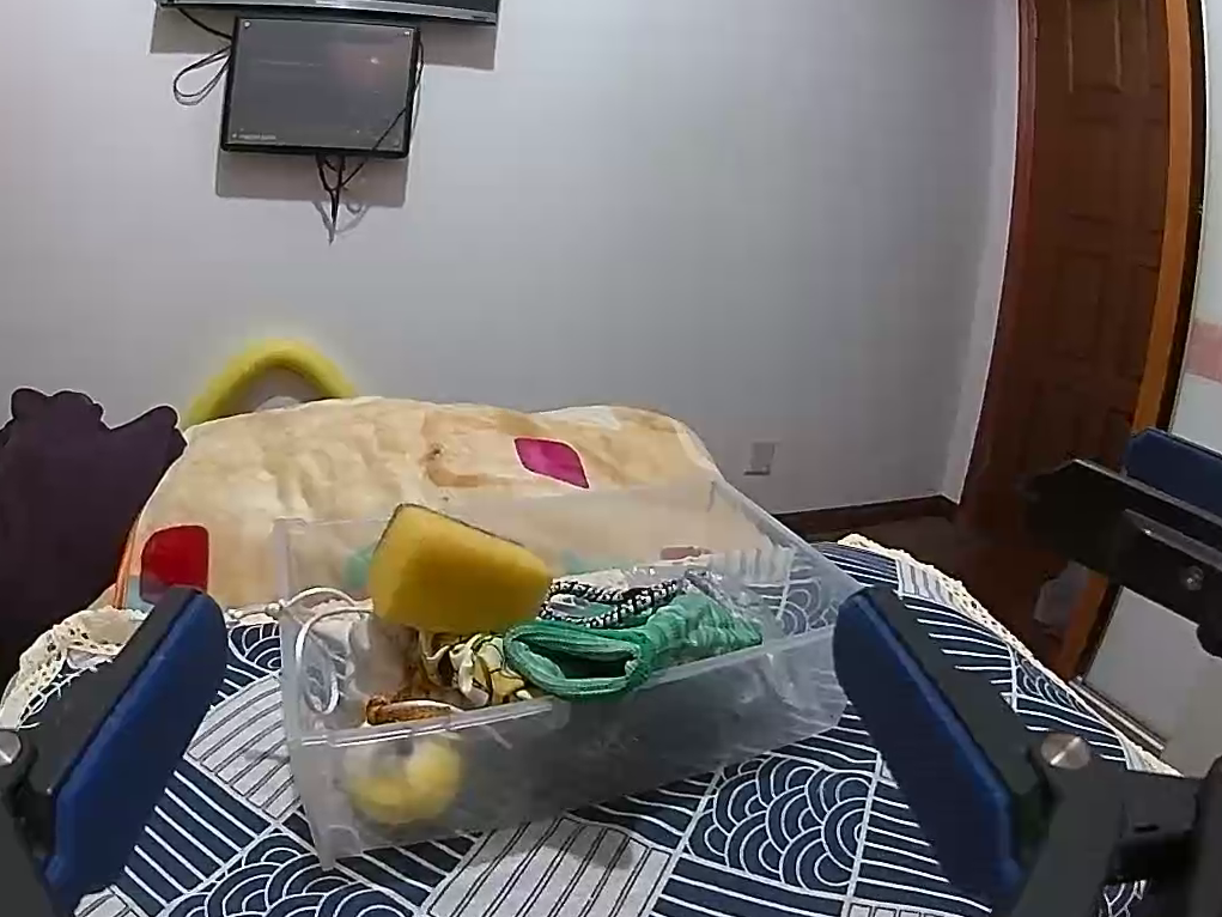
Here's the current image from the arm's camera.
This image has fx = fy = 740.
Which half of a non-mirrored copy of this photo contains the part of the dark garment at (x=55, y=495), right or left?
left
If you ran np.flipud on the photo, which side would the dark garment at (x=55, y=495) appear on, right or left?
left
